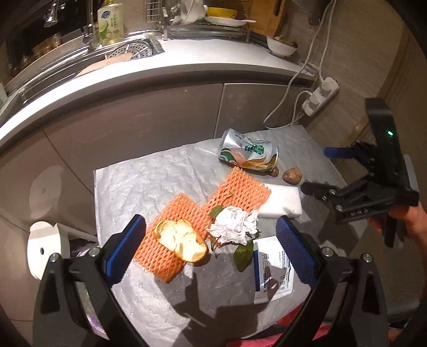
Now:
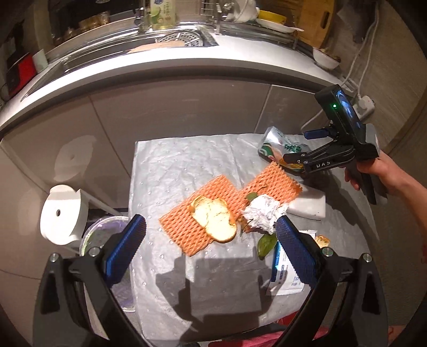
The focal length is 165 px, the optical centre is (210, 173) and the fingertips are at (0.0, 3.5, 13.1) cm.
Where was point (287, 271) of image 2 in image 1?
[271, 279]
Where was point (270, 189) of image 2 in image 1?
[236, 197]
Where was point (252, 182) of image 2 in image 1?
[216, 193]
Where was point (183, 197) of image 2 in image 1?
[148, 222]
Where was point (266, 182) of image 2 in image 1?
[230, 191]
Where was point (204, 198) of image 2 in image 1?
[167, 221]
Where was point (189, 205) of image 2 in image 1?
[153, 231]
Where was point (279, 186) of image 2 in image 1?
[246, 193]
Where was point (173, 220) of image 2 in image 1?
[142, 248]
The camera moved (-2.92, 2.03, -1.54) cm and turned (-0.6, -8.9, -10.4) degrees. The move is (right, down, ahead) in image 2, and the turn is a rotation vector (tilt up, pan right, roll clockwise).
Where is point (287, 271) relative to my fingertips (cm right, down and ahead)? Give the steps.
Same point in image 1: (271, 279)
Lens distortion: too large to triangulate
Depth ≈ 20.2 cm
Right of the camera ≈ 12.0 cm
Down from the camera ≈ 15.3 cm
From the fingertips = (right, down, depth) − fingertips = (12.0, 15.3, 20.2) − (0.0, 3.5, 13.1) = (12.0, 11.8, 7.1) cm
If I closed now, would that point be between the fingertips? no
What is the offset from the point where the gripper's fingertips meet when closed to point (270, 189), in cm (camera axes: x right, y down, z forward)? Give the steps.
Same point in image 1: (236, 197)
Lens distortion: small
Corrected for the turn = (236, 197) rotated by (0.6, 8.9, 10.4) degrees = (258, 203)
Disparity in y = 203 − 189 = 14 px
Pixels from centre = 203 − 173 = 30 px
Depth = (focal length × move down − pixels from centre × move ahead) ÷ disparity = (165 × 2.03 − 30 × (-1.54)) ÷ 14 = (334.95 − (-46.2)) ÷ 14 = 381.15 ÷ 14 = 27.2 cm
Right of the camera ≈ 10.4 cm
Down from the camera ≈ 2.8 cm
From the fingertips = (right, down, depth) − fingertips = (10.4, 2.8, 27.2) − (0.0, 3.5, 13.1) = (10.4, -0.7, 14.1) cm
If I closed now, would that point be between the fingertips? no
